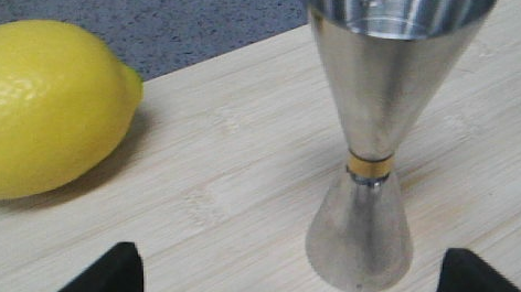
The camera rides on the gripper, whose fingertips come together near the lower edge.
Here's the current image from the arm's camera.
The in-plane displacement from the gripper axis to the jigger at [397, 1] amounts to 0.029 m right and 0.052 m up.
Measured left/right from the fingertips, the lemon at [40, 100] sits 0.089 m left.
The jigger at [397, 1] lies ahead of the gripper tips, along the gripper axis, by 0.052 m.
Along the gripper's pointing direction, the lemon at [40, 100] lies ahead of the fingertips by 0.090 m.
